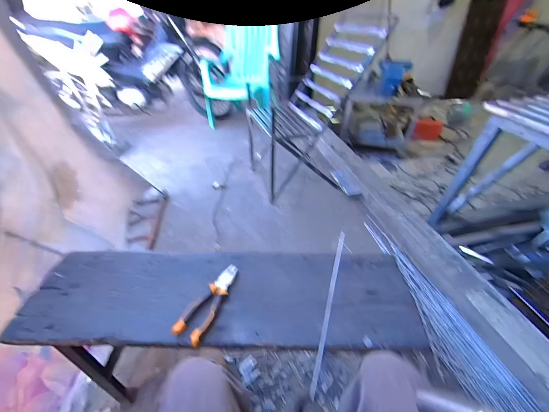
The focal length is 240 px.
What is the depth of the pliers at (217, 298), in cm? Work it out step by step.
Edges: (236, 267), (189, 340)
Real size across the line of sight ≈ 21.1 cm
Apparent size = sqrt((236 - 189)^2 + (340 - 267)^2) = 87 px
Distance from the camera = focal length * real size / apparent size = 240 * 21.1 / 87 = 58.2 cm
